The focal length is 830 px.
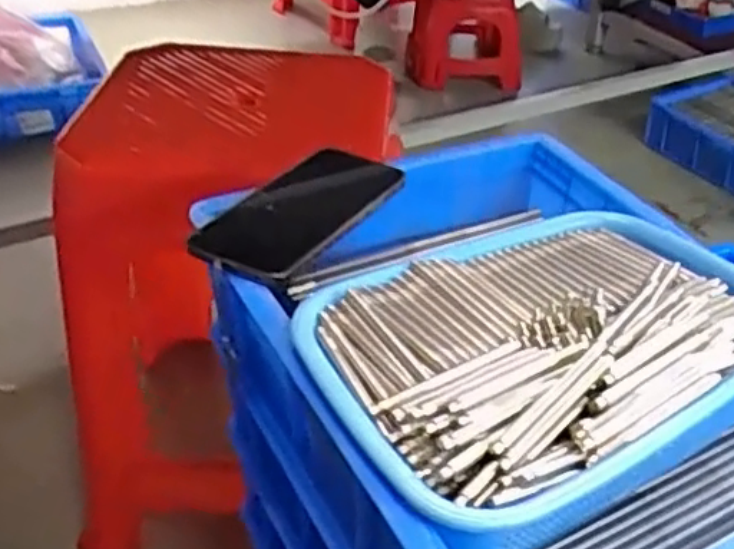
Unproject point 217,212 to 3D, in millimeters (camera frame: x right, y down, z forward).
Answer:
(-98, -40, 585)

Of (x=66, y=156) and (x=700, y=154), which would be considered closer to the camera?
(x=66, y=156)

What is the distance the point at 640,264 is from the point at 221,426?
855 mm

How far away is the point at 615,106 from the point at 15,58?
1.30 m

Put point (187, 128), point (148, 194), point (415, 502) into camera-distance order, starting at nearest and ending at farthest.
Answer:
point (415, 502)
point (148, 194)
point (187, 128)

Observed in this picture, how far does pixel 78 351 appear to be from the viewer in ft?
2.59

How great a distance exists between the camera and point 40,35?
1.67 metres

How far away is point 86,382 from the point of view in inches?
32.00

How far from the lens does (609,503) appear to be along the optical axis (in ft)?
1.44

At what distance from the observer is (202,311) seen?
1133mm

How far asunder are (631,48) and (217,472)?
169.4cm

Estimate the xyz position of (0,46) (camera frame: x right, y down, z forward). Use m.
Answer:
(-0.642, -0.404, 1.641)

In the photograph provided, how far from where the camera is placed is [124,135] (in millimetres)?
766

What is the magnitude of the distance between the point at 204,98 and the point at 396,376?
1.531 ft

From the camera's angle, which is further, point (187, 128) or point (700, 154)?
point (700, 154)

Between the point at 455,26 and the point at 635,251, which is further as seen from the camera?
the point at 455,26

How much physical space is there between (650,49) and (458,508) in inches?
75.65

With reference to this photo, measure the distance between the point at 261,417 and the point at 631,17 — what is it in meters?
1.82

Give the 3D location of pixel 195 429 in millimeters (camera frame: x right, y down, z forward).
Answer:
(-246, 230, 1265)

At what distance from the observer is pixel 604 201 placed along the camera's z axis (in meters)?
0.62

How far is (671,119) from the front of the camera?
1.73 m

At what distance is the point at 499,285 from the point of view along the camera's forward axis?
0.52 meters

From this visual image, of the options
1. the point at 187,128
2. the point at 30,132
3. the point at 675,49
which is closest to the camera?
the point at 187,128
